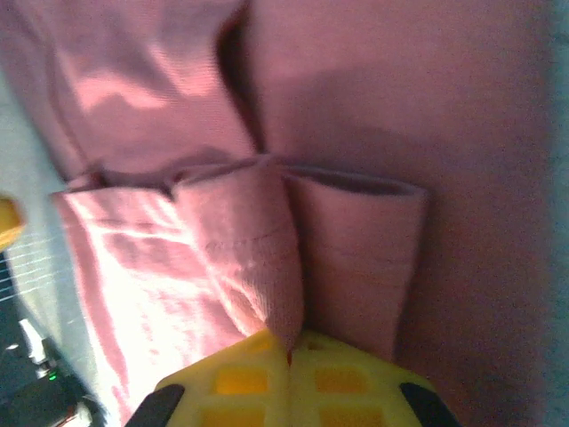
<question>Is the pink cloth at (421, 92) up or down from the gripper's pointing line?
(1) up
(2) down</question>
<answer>(1) up</answer>
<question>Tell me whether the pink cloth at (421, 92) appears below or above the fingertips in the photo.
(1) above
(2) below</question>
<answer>(1) above</answer>
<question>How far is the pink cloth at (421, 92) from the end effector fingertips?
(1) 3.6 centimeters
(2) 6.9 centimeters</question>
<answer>(2) 6.9 centimeters</answer>
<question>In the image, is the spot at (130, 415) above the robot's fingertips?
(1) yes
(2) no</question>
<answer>(2) no</answer>
